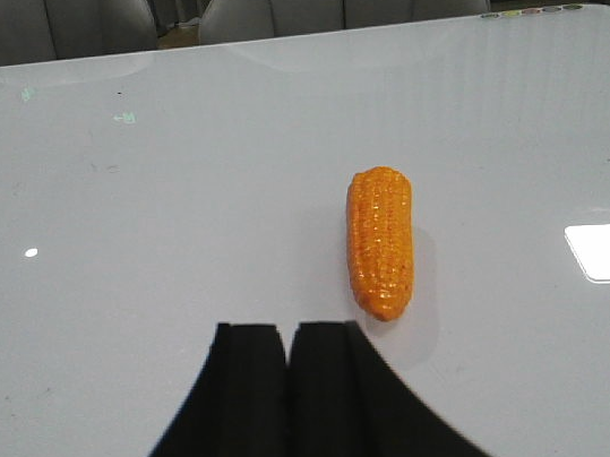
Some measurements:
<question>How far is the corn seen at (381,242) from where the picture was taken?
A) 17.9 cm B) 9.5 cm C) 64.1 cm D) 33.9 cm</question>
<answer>D) 33.9 cm</answer>
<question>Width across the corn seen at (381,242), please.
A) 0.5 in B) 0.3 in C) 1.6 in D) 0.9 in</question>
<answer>C) 1.6 in</answer>
